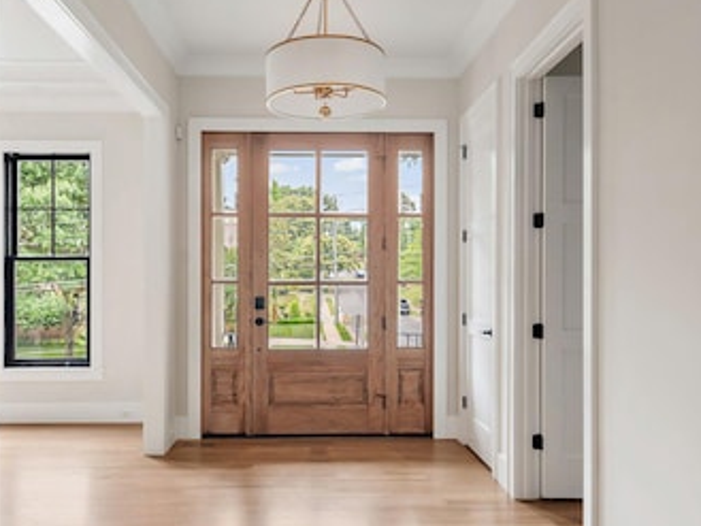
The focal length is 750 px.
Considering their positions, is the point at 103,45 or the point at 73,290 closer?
the point at 103,45

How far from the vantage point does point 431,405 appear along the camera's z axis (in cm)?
589

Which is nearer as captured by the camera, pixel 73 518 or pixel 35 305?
pixel 73 518

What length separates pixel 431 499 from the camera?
414 centimetres

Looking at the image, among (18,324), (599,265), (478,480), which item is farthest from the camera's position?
(18,324)

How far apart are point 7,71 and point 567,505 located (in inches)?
202

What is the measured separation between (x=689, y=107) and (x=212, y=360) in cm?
424

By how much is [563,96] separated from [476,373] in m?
2.08

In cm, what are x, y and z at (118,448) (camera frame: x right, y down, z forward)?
(-171, 136, 541)

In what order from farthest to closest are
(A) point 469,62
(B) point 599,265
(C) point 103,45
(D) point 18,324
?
(D) point 18,324 → (A) point 469,62 → (C) point 103,45 → (B) point 599,265

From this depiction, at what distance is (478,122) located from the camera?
5.21 metres

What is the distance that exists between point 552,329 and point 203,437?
2.94 metres

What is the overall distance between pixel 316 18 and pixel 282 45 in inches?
51.5

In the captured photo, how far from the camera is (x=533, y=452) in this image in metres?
4.16

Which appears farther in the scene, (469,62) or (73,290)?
(73,290)

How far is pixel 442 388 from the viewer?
228 inches

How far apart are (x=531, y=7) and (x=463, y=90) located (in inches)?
70.0

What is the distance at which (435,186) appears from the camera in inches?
228

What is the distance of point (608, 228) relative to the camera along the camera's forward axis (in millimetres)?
2865

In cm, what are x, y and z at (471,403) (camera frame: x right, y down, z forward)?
(88, 103, 546)

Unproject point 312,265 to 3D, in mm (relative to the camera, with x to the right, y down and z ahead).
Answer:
(-303, 20, 5848)

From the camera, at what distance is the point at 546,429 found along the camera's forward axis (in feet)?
13.6

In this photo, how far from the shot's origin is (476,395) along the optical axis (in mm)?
5325
